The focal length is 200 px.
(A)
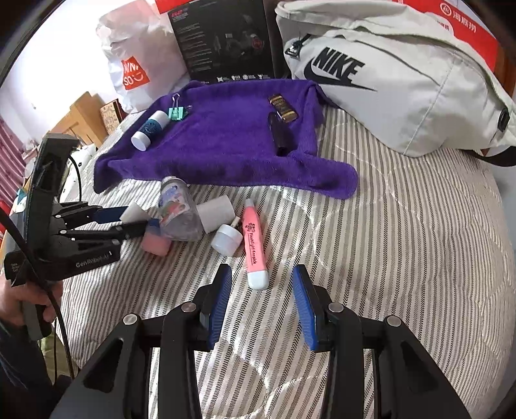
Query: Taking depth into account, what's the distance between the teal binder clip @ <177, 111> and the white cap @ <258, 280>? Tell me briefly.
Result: I'd say 33.4 centimetres.
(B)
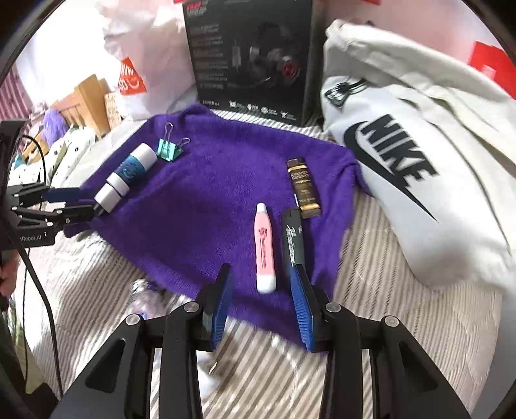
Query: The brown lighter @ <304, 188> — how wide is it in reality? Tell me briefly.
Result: 2.4 centimetres, roughly.
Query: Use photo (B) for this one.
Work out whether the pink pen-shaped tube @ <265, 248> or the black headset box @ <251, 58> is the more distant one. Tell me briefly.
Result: The black headset box is deeper.
